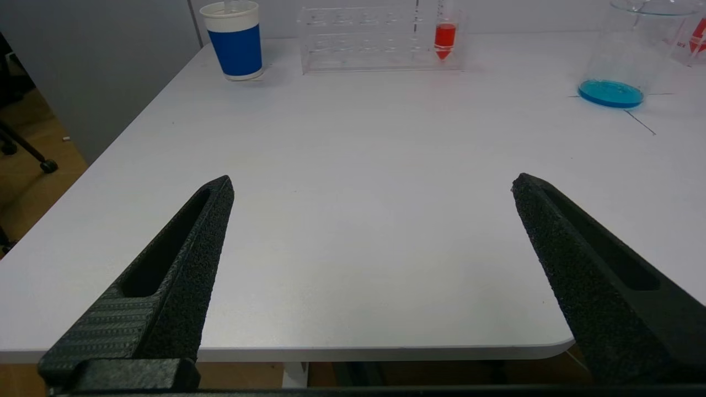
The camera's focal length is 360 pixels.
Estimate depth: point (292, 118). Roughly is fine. 44 centimetres
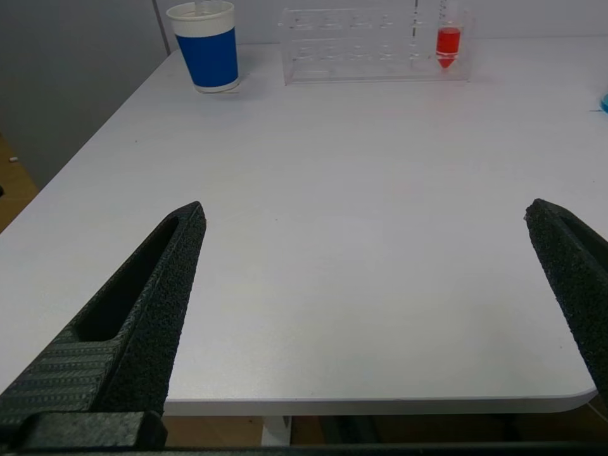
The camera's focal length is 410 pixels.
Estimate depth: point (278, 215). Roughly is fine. 34 centimetres
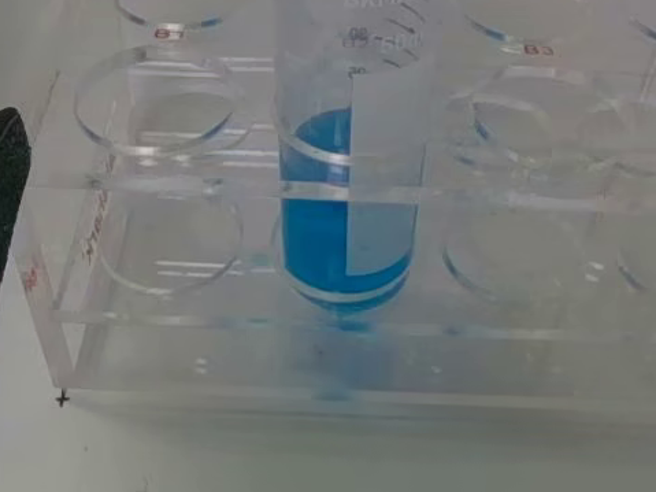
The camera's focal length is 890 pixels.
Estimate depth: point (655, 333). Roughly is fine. 23 centimetres
